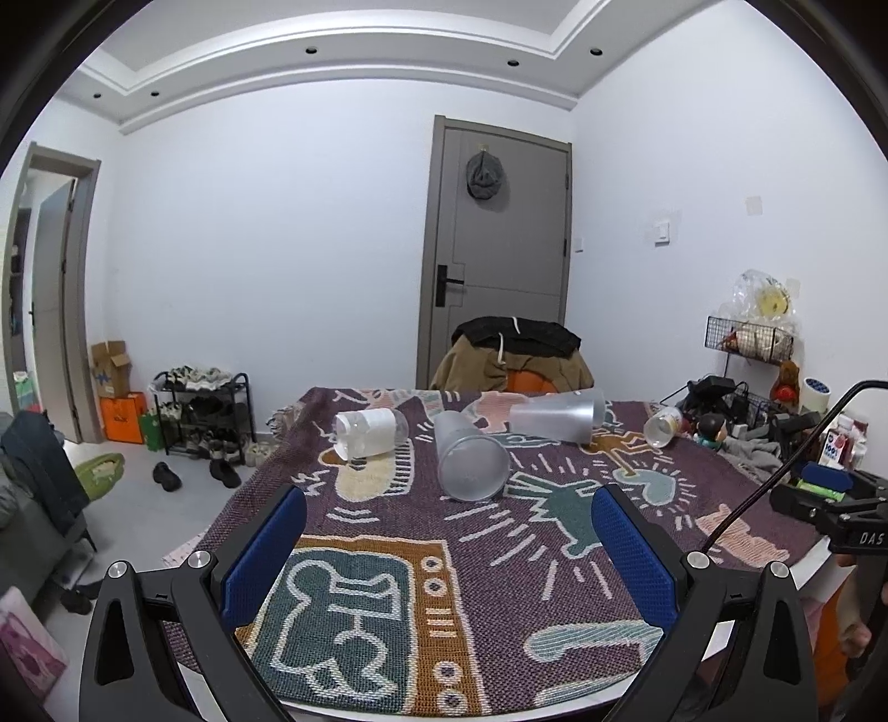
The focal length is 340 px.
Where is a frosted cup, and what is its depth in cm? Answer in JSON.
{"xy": [470, 457], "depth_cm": 39.3}
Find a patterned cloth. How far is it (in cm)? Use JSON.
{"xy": [500, 556], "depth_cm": 31.0}
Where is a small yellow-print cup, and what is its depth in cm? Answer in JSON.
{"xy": [664, 425], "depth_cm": 56.0}
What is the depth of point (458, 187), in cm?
171.7
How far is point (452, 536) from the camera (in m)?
0.338
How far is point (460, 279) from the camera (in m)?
1.879
